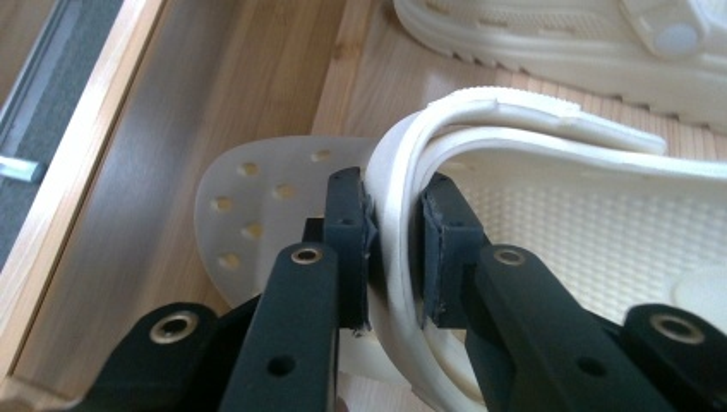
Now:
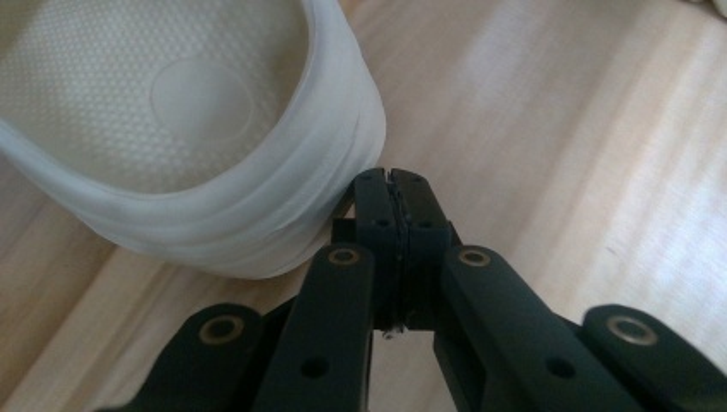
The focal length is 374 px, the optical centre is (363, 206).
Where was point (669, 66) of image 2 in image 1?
hidden
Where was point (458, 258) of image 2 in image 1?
on the gripper
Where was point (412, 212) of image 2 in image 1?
on the gripper
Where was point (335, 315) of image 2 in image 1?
on the gripper
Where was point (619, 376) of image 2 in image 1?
on the gripper
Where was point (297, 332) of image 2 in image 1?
on the gripper
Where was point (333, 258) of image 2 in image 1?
on the gripper
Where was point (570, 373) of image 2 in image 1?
on the gripper
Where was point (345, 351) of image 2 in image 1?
on the gripper
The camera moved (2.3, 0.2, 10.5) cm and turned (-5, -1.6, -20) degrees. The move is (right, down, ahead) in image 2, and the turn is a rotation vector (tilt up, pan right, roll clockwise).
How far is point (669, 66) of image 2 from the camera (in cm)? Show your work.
In image 1: hidden, so can't triangulate
Depth by eye ≈ 12.6 cm
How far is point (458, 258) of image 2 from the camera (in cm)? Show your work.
In image 1: it moves with the camera, so can't triangulate
Depth by eye ≈ 7.5 cm
